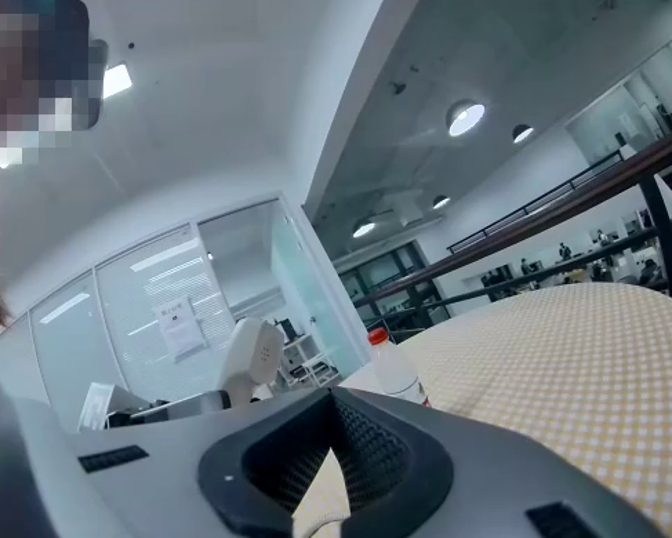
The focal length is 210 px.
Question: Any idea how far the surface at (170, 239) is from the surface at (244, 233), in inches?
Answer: Estimated: 32.3 inches.

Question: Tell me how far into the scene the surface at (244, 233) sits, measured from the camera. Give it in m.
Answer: Its depth is about 2.287 meters.

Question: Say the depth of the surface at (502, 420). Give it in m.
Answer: The surface at (502, 420) sits about 0.231 meters away.

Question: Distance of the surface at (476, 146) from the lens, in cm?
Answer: The camera is 400.8 centimeters from the surface at (476, 146).

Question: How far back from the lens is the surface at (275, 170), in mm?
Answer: The camera is 2221 millimeters from the surface at (275, 170).

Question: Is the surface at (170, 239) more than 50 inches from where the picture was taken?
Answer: yes

